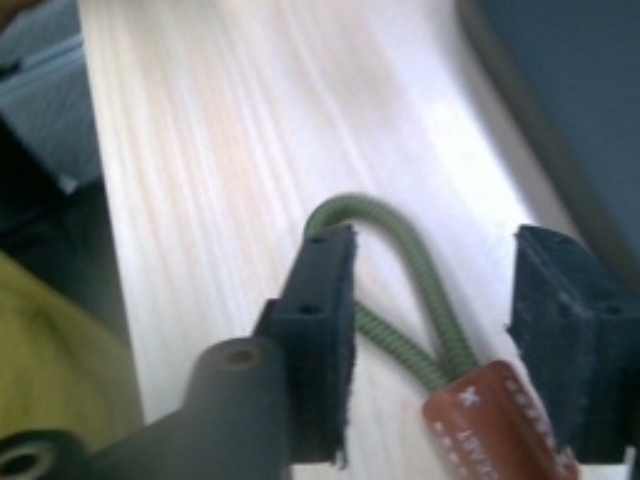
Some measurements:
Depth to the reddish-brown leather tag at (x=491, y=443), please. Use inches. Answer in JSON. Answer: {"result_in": 4.7}
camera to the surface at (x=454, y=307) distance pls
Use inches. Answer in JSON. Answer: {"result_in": 5.7}
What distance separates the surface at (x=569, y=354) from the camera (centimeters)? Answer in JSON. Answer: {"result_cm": 7.3}
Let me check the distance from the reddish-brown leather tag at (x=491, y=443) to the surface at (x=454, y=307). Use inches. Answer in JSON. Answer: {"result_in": 1.5}
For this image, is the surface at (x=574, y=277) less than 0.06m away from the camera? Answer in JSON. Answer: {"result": false}
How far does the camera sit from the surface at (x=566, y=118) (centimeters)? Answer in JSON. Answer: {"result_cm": 15.8}
